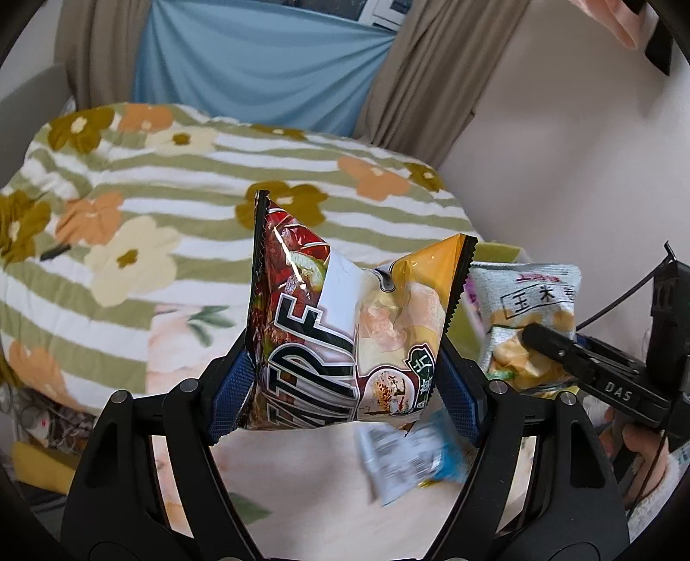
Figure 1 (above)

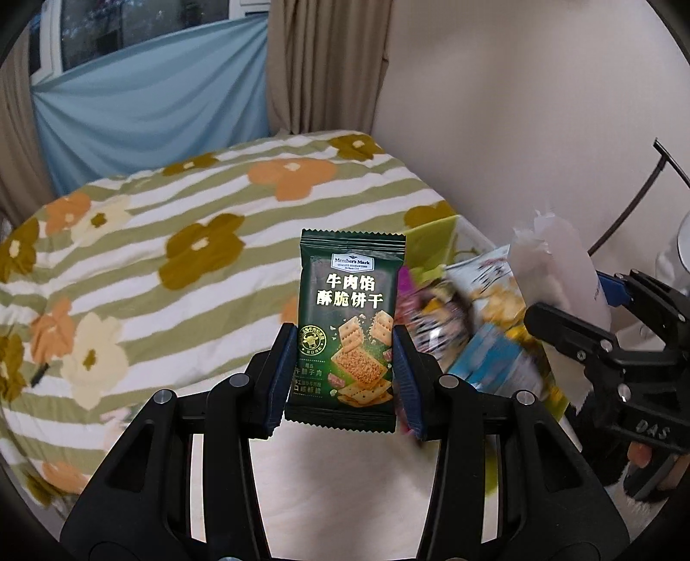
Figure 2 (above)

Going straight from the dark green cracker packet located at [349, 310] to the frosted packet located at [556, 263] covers 12.7 cm.
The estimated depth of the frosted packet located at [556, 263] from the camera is 12.2 cm.
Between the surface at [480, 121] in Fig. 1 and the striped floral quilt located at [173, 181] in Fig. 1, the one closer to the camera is the striped floral quilt located at [173, 181] in Fig. 1.
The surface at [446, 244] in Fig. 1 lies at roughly 11.5 cm from the camera.
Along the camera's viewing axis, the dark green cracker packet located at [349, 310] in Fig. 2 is 11.7 cm out.
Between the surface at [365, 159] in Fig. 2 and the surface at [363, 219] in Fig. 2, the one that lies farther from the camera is the surface at [365, 159] in Fig. 2.
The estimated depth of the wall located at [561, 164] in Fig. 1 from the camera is 80.4 cm.
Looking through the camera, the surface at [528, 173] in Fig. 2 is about 72.5 cm away.
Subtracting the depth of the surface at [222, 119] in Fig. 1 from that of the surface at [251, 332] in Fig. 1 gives -94.5 cm.
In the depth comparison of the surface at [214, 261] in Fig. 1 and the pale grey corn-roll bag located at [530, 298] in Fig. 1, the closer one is the pale grey corn-roll bag located at [530, 298] in Fig. 1.
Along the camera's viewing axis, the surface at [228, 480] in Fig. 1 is 22.1 cm out.
